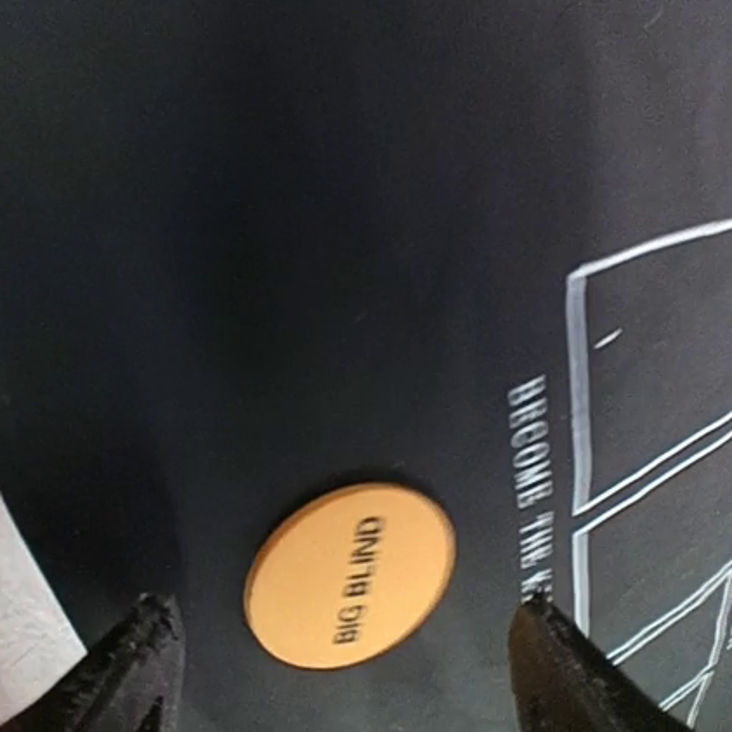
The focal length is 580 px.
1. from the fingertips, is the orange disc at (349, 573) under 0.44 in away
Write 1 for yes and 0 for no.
0
